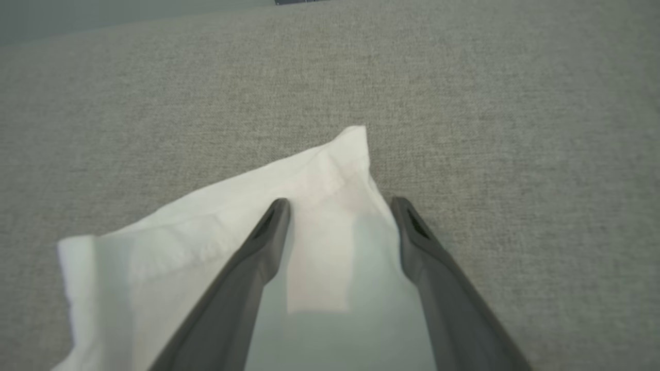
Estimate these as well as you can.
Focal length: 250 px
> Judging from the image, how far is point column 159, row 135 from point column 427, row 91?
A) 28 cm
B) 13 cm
B)
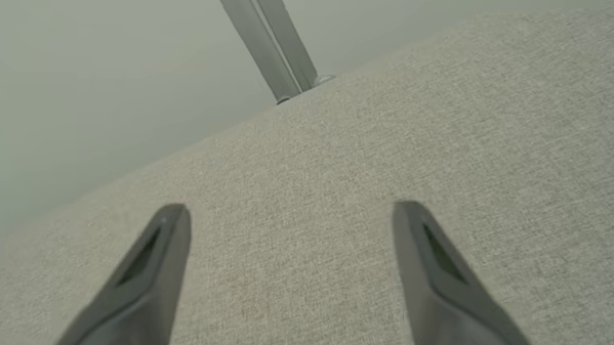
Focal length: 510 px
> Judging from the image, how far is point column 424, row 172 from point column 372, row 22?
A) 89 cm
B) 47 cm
B)
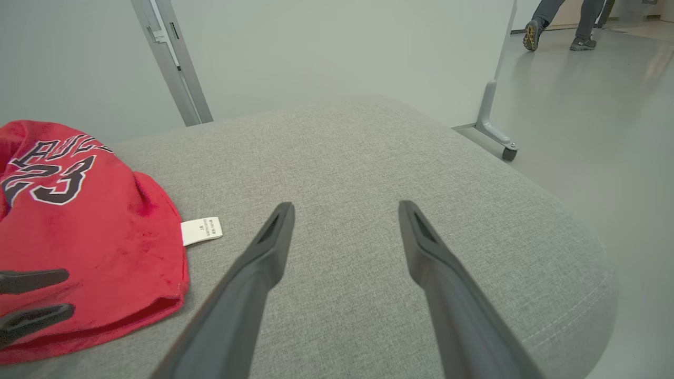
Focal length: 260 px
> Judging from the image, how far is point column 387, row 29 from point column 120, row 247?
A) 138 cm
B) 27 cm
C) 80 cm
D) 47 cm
C)
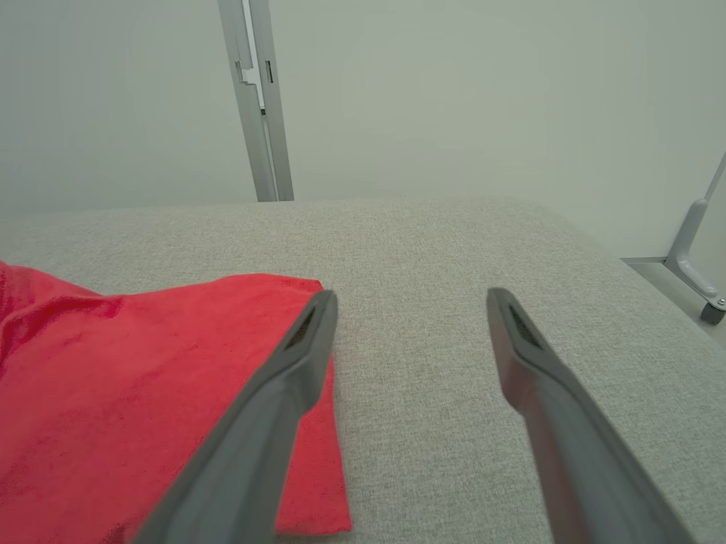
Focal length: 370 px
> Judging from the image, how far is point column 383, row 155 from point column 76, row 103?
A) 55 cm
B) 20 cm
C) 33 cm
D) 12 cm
A)
